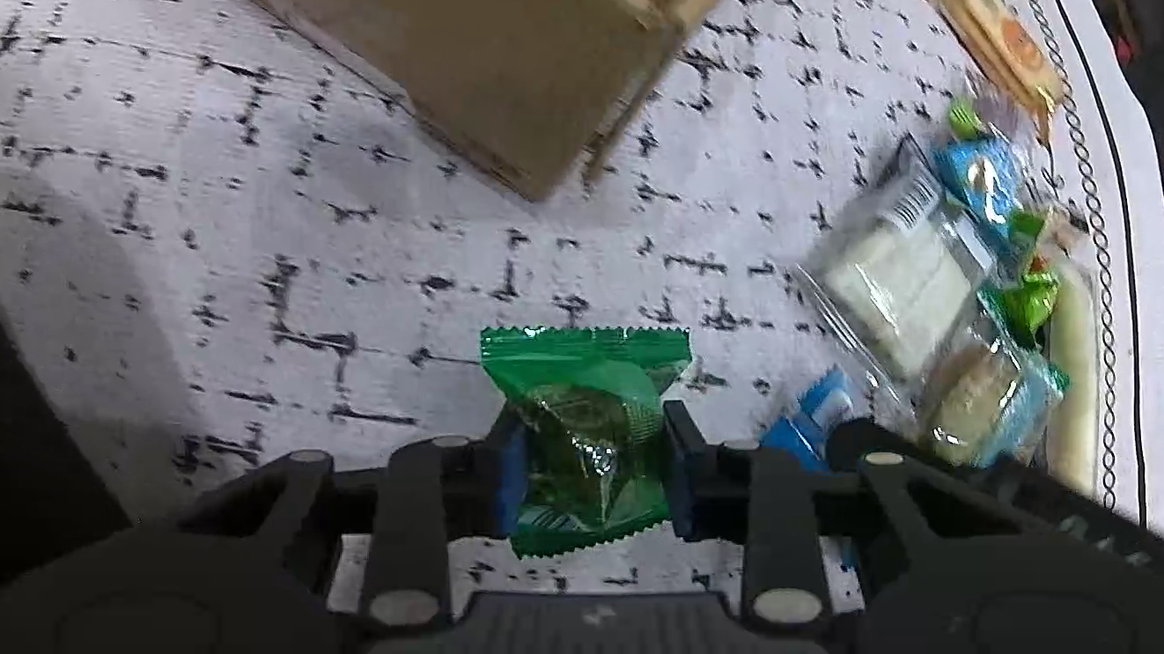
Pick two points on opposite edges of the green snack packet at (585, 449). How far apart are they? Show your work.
True size ≈ 4.5 cm
Edges: (585, 328), (585, 545)
Apparent size = 545 - 328 = 217 px
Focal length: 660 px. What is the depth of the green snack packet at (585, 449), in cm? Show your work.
Distance = focal length × true size / apparent size = 660 × 4.5 / 217 = 13.7 cm
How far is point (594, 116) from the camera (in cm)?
14.0
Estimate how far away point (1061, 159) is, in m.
0.296
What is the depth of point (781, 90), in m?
0.241
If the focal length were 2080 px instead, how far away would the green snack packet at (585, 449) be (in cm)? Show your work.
Distance = focal length × true size / apparent size = 2080 × 4.5 / 217 = 43.1 cm
